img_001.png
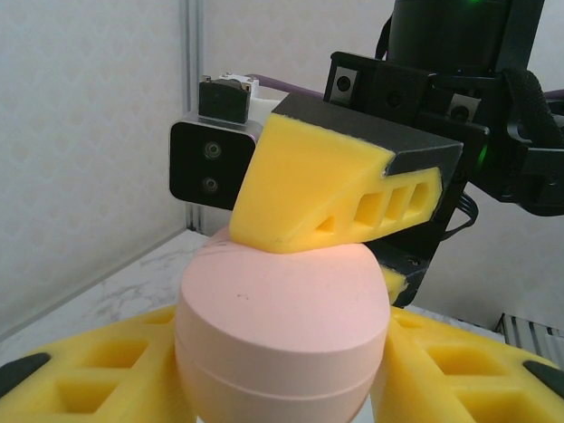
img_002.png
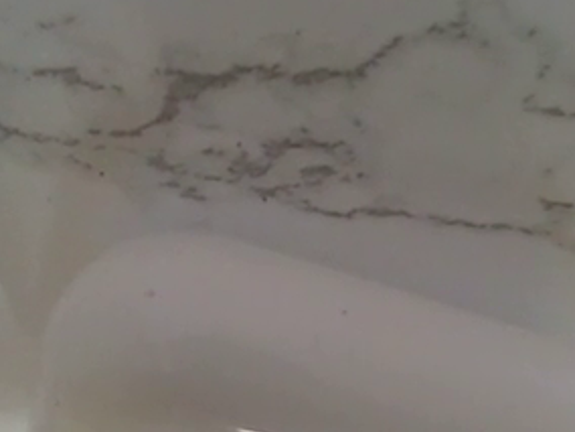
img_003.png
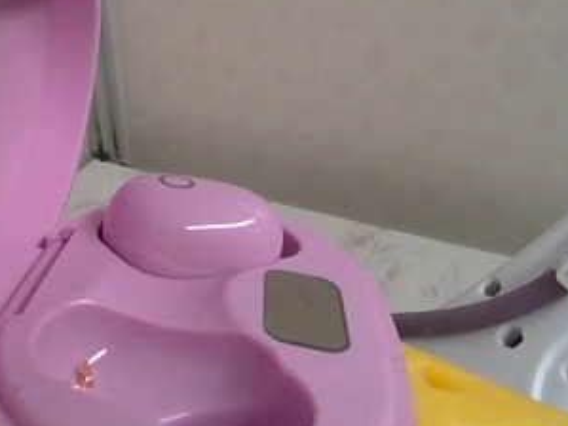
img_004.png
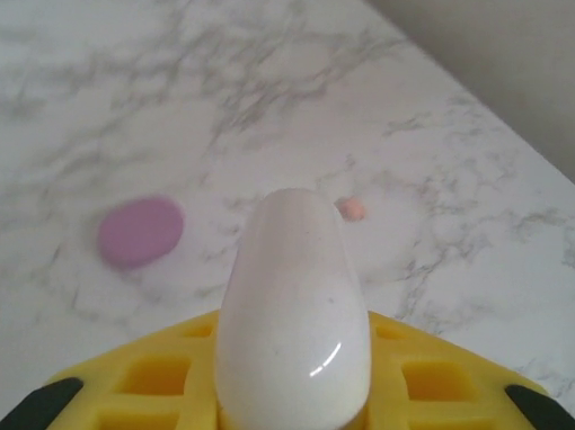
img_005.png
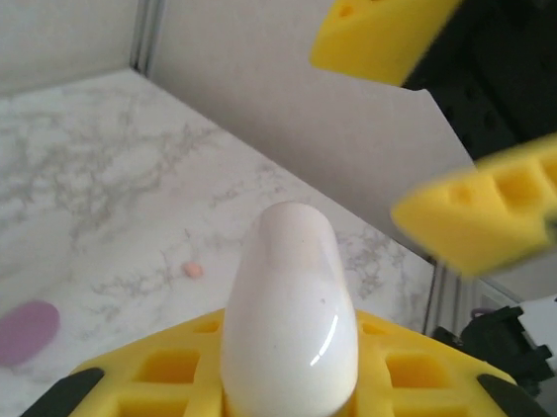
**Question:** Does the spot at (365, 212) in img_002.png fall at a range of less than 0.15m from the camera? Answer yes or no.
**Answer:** yes

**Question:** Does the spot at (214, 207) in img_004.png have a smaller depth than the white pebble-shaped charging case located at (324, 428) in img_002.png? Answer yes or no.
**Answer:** no

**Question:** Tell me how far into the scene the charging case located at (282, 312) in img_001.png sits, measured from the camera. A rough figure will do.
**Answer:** 0.06m

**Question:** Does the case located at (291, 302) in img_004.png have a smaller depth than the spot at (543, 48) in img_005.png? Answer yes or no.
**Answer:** yes

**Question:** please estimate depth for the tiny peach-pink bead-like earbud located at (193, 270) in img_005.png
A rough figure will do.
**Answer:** 0.48m

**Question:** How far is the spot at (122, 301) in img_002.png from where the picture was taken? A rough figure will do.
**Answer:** 0.07m

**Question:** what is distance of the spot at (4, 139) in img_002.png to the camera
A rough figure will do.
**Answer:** 0.08m

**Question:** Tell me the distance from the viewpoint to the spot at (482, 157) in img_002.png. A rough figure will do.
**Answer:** 0.08m

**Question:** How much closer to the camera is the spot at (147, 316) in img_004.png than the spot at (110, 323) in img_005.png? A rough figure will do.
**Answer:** 0.10m

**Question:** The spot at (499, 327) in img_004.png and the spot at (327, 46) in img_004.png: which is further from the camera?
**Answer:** the spot at (327, 46) in img_004.png

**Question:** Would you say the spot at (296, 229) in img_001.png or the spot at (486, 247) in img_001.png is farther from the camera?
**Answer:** the spot at (486, 247) in img_001.png

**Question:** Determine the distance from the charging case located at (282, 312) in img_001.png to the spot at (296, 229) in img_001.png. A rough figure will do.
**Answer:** 0.02m

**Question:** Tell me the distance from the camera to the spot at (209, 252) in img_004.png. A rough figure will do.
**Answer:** 0.33m

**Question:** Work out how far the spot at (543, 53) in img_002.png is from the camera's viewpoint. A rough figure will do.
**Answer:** 0.07m

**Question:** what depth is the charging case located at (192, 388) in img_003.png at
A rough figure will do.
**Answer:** 0.07m

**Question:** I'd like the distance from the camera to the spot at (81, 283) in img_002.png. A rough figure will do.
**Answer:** 0.08m

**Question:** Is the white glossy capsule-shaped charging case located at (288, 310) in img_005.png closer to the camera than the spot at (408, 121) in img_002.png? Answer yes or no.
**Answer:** yes

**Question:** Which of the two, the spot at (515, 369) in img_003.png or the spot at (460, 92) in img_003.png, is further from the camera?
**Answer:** the spot at (460, 92) in img_003.png

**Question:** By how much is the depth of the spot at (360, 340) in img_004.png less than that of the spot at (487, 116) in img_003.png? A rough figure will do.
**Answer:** 0.69m

